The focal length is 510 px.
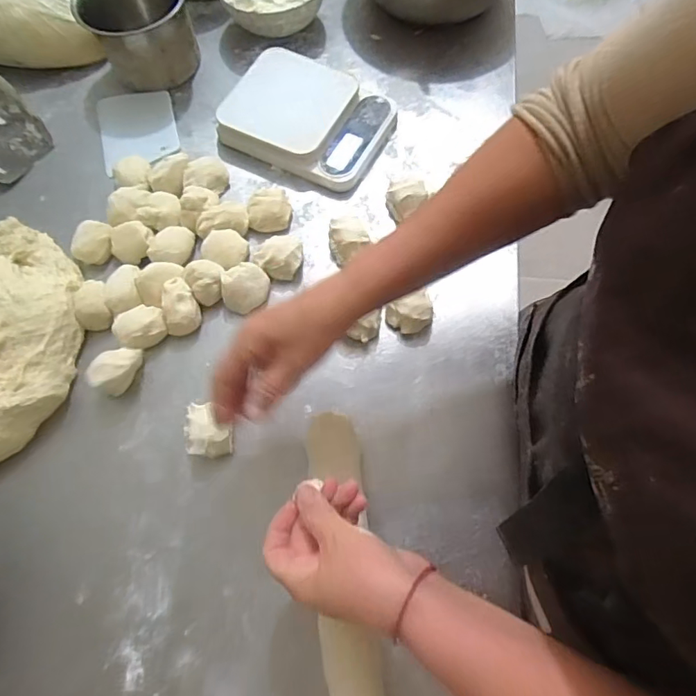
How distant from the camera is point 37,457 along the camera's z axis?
1.719ft

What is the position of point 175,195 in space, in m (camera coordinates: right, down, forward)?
(-0.204, -0.181, 0.599)

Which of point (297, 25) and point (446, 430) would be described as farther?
point (297, 25)

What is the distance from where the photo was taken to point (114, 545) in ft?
1.578

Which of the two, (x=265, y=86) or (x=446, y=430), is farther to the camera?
(x=265, y=86)

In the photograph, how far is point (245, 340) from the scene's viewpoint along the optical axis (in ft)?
1.243

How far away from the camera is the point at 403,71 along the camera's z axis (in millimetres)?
664

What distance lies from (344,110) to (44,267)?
0.379 m

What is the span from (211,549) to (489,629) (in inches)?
10.41

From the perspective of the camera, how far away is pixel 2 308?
49.8 centimetres

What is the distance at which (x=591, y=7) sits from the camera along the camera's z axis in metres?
1.690

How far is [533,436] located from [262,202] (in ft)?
1.258

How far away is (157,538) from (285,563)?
0.168 meters

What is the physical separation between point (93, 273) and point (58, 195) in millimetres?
126

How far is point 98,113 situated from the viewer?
675 mm

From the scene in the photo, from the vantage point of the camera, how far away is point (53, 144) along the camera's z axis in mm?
661

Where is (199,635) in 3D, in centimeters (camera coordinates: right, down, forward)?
(-12.7, 24.7, 45.4)

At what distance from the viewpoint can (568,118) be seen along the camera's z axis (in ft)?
1.047

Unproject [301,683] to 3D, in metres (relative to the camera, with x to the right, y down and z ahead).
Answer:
(-0.038, 0.277, 0.434)

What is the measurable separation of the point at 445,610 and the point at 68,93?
773 mm

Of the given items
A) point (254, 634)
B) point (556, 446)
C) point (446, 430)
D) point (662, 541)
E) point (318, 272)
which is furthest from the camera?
point (318, 272)

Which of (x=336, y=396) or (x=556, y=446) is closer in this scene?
(x=556, y=446)

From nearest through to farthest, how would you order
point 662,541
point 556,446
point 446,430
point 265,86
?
point 662,541 < point 556,446 < point 446,430 < point 265,86
